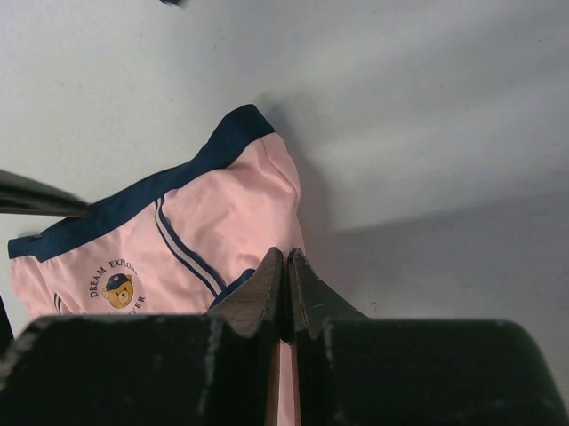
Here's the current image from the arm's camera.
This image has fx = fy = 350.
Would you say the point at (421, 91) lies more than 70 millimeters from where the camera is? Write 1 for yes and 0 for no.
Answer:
1
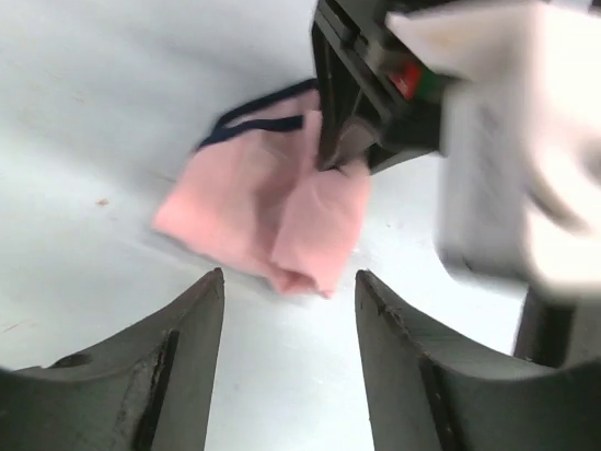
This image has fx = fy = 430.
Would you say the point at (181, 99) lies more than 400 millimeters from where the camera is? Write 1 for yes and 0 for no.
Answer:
0
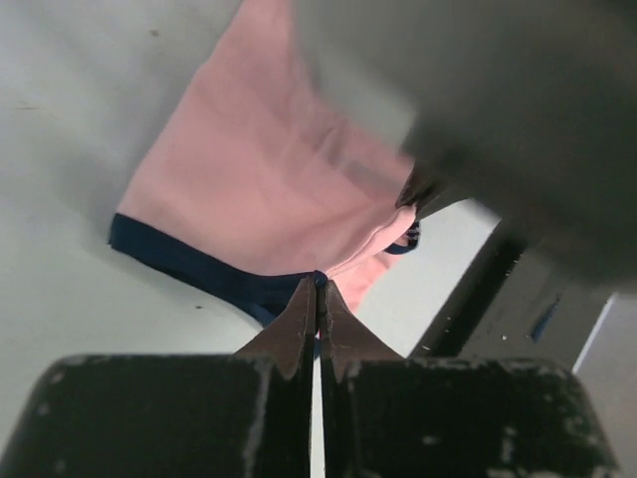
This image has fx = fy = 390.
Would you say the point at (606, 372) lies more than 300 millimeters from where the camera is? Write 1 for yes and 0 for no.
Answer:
1
